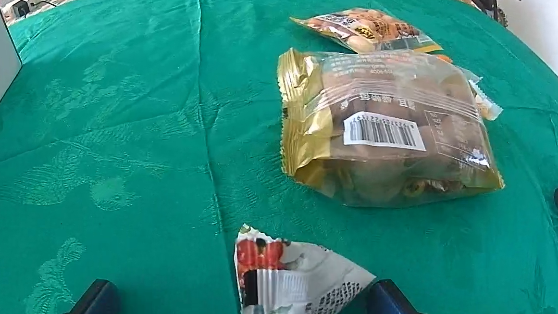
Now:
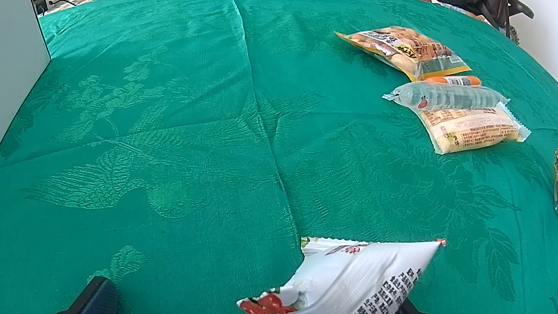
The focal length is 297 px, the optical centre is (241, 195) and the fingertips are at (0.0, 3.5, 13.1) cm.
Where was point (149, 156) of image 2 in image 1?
[96, 153]
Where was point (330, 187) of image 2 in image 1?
[262, 174]
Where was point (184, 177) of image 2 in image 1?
[123, 171]
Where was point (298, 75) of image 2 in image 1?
[246, 64]
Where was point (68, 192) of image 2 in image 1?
[26, 190]
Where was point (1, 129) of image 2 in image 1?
out of view
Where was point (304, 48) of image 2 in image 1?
[257, 37]
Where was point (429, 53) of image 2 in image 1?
[392, 33]
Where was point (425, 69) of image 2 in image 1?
[387, 49]
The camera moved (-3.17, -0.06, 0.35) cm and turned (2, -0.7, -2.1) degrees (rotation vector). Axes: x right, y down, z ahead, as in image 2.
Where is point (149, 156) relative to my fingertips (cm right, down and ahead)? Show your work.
Same point in image 1: (96, 153)
Lens distortion: too large to triangulate
Estimated depth ≈ 15.4 cm
Right of the camera ≈ -4.9 cm
Down from the camera ≈ -2.1 cm
Offset = (right, down, depth) − fingertips = (-4.9, -2.1, 15.4) − (0.0, 3.5, 13.1) = (-4.9, -5.6, 2.3) cm
Between the fingers? no
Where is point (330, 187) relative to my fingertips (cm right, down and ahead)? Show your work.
Same point in image 1: (262, 174)
Lens distortion: small
With the camera's turn undone = (262, 174) rotated by (-2, 0.7, 2.1) degrees = (266, 185)
Parallax in x = 266 − 330 = -64 px
Pixels from centre = 266 − 241 = 25 px
Depth = (focal length × move right − pixels from centre × move ahead) ÷ parallax = (297 × (-3.17) − 25 × 0.35) ÷ (-64) = (-941.49 − 8.75) ÷ (-64) = -950.24 ÷ (-64) = 14.8 cm
Right of the camera ≈ 4.6 cm
Down from the camera ≈ -0.4 cm
Offset = (right, down, depth) − fingertips = (4.6, -0.4, 14.8) − (0.0, 3.5, 13.1) = (4.6, -3.9, 1.7) cm
Between the fingers? no
